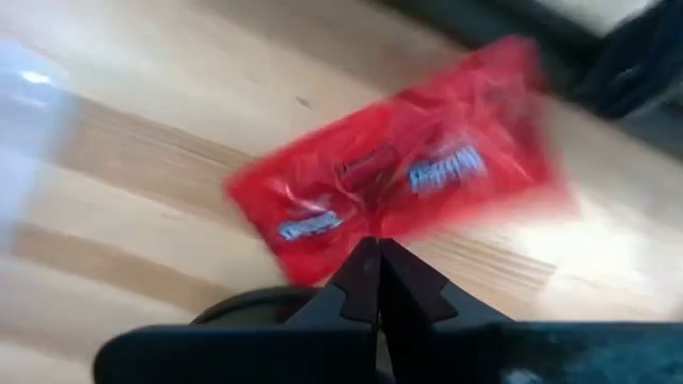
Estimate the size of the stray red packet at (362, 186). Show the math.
Physical span ≈ 12.1 cm
Edges: (261, 233), (540, 106)
Span in the image = sqrt((540 - 261)^2 + (233 - 106)^2) = 307 px
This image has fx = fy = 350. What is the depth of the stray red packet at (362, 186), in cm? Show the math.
Depth = focal length * physical span / span in the image = 350 * 12.1 / 307 = 13.8 cm
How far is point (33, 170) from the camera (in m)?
0.131
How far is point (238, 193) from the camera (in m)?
0.136
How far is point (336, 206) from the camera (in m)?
0.137
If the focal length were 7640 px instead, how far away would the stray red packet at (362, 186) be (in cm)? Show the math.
Depth = focal length * physical span / span in the image = 7640 * 12.1 / 307 = 301.1 cm
